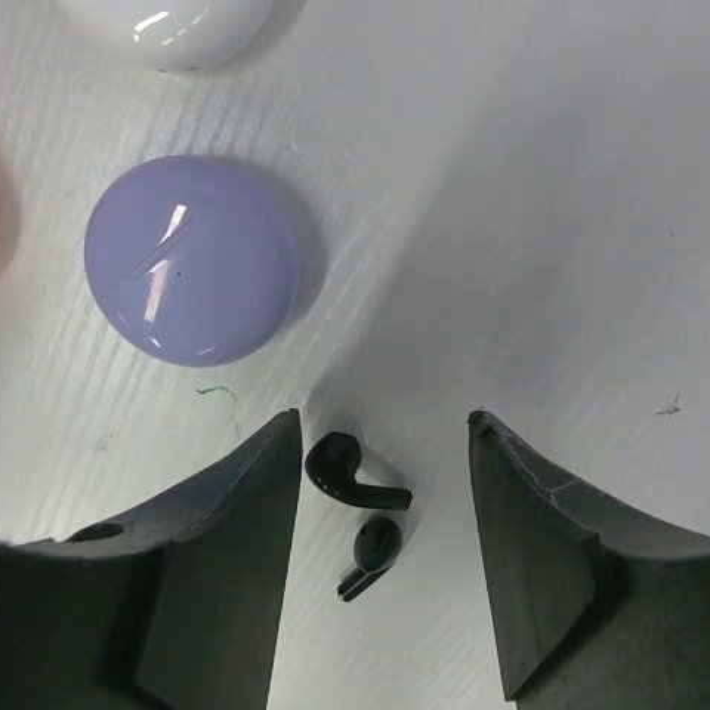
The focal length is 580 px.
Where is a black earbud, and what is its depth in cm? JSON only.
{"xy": [335, 462], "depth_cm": 15.7}
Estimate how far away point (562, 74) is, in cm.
13.2
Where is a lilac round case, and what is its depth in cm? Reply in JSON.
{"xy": [193, 255], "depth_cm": 12.7}
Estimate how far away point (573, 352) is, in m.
0.153
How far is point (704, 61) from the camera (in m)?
0.130
